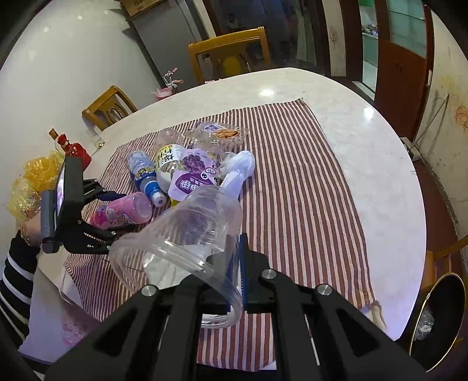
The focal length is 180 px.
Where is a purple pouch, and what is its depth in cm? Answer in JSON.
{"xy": [195, 170], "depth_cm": 25.6}
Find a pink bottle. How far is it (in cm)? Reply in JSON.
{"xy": [134, 208], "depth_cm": 25.5}
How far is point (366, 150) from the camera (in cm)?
25.6
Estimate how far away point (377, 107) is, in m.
1.456
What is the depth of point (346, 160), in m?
0.257
